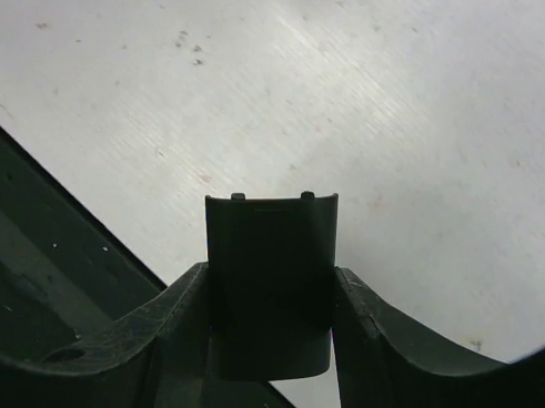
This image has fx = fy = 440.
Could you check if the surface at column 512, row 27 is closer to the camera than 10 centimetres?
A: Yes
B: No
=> B: No
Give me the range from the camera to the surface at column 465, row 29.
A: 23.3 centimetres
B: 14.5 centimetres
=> A: 23.3 centimetres
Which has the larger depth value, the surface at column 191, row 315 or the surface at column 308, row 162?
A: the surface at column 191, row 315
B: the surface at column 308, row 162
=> B: the surface at column 308, row 162
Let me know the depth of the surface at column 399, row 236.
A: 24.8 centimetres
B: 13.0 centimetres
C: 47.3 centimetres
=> A: 24.8 centimetres
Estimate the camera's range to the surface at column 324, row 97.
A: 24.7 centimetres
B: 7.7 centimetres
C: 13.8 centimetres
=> A: 24.7 centimetres
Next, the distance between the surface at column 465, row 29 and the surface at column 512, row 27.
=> 2.4 centimetres
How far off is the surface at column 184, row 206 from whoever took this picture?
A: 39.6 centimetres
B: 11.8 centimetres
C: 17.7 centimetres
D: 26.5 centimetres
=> D: 26.5 centimetres
